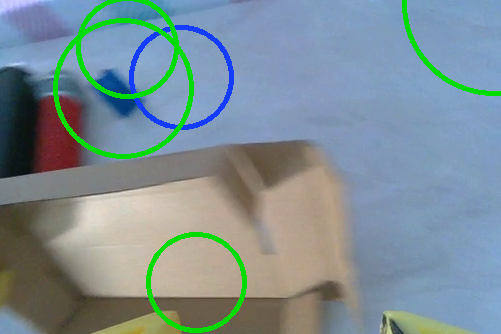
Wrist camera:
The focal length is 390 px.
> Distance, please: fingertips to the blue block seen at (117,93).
390 mm
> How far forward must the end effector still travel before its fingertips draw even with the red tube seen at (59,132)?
323 mm
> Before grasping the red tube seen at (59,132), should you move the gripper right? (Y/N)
N
